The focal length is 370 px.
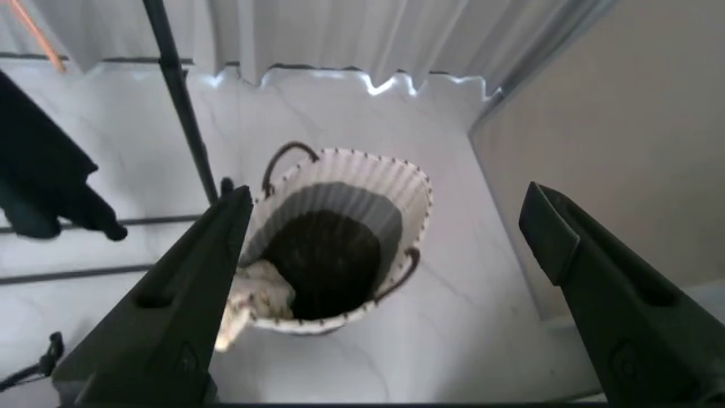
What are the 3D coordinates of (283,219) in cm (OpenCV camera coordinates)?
(-20.5, 4.0, 98.4)

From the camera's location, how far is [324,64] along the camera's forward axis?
146.7 cm

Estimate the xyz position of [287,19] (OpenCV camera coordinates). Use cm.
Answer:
(-25.0, -63.0, 124.8)

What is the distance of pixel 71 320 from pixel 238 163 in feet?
2.085

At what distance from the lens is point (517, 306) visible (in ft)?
4.221

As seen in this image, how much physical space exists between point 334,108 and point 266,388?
3.276ft

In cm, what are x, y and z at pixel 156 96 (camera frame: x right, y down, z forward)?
(-71.0, -37.5, 127.1)

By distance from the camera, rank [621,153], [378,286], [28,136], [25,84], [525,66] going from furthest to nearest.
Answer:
1. [525,66]
2. [25,84]
3. [621,153]
4. [378,286]
5. [28,136]

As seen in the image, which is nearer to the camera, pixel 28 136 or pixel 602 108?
pixel 28 136

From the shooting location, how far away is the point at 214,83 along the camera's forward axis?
4.443ft

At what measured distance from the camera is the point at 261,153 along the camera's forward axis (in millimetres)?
1289

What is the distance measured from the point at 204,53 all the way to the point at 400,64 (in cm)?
75.1

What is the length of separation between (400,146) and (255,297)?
3.045 feet

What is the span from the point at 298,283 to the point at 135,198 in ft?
1.861

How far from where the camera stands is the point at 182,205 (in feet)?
3.766

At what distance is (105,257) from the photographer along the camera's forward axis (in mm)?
1035

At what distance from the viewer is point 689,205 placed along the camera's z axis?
0.874m

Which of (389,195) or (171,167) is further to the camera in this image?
(171,167)

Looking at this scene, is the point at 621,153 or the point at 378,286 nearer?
the point at 378,286

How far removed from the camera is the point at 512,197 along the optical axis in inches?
53.83

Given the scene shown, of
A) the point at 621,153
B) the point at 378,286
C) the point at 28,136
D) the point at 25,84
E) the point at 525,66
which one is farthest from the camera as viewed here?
the point at 525,66

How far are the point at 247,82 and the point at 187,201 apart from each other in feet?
1.705

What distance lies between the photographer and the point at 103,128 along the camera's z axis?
118.1 cm
